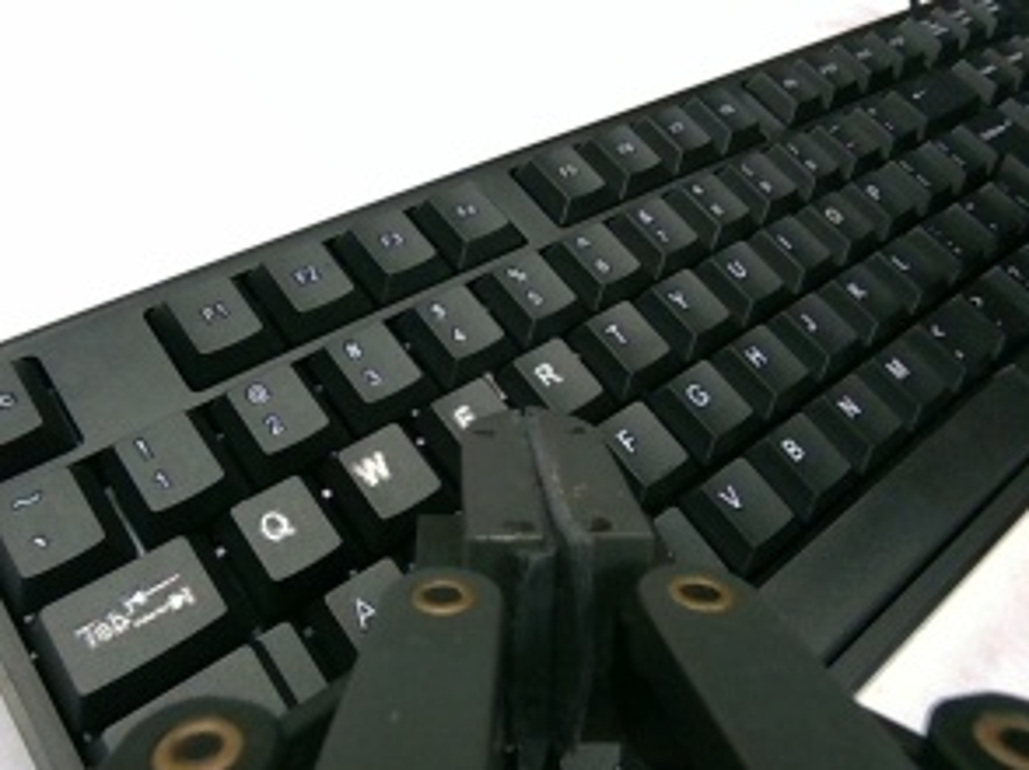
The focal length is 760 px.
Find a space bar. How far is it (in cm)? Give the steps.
Position in the image: (831, 589)
Edges: (883, 477), (947, 541)
Apparent size = √((947 − 883)² + (541 − 477)²) = 91 px
True size ≈ 1.6 cm
Depth = focal length × true size ÷ apparent size = 760 × 1.6 ÷ 91 = 13.4 cm
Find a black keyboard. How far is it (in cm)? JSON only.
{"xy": [834, 271], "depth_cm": 17.9}
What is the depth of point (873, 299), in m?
0.171
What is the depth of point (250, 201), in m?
0.178
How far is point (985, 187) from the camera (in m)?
0.204
